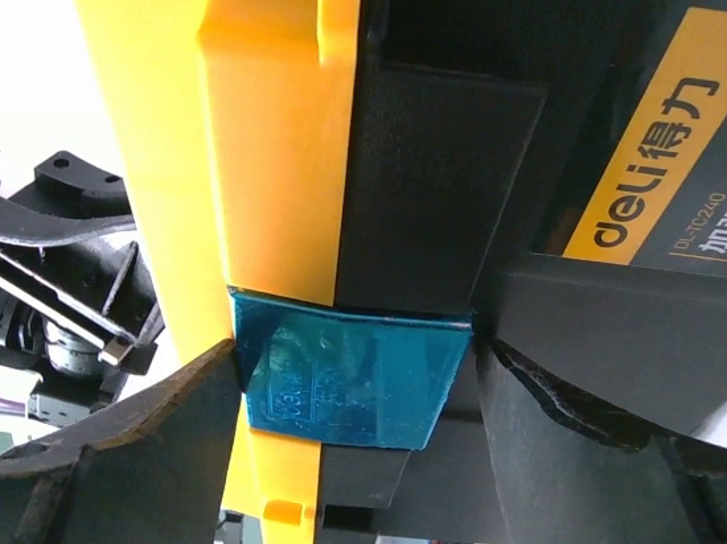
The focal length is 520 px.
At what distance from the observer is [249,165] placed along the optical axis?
0.10m

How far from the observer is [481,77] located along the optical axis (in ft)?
0.29

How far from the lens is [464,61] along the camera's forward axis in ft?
0.31

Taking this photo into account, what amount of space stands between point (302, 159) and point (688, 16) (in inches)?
3.01

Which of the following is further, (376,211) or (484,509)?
(484,509)

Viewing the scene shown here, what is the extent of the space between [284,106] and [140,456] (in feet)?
0.20

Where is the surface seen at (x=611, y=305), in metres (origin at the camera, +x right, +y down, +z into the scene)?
(0.068, 0.009, 0.139)

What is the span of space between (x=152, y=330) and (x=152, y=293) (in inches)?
0.74

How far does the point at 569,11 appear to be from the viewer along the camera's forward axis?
0.09 meters

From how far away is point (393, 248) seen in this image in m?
0.11

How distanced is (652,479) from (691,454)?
0.046 ft

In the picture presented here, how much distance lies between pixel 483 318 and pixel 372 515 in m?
0.13

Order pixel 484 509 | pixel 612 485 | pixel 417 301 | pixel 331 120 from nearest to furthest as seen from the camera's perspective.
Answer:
1. pixel 612 485
2. pixel 331 120
3. pixel 417 301
4. pixel 484 509

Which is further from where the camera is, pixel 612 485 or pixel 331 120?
pixel 331 120

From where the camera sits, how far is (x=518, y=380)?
10.8 cm

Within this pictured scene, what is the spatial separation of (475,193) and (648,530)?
64mm

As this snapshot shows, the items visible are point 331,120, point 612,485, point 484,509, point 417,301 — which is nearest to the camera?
point 612,485

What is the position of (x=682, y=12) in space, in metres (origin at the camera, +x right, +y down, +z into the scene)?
(0.059, -0.048, 0.095)

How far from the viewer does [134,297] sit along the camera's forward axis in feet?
0.82

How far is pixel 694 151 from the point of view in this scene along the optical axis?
11.4cm

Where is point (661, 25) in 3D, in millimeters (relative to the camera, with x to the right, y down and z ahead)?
(56, -46, 96)

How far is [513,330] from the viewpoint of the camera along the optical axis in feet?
0.47

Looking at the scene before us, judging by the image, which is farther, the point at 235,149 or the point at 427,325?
the point at 427,325
